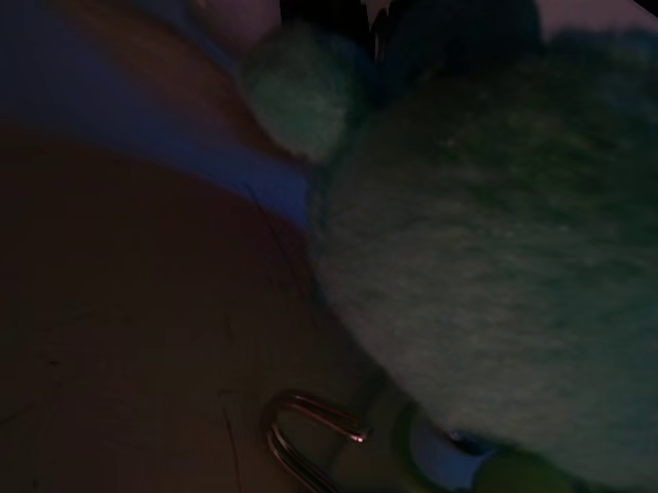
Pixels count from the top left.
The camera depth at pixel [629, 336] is 5.8 cm.
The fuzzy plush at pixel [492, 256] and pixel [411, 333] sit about 2.1 cm from each other.
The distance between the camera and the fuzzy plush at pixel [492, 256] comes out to 6.3 cm.
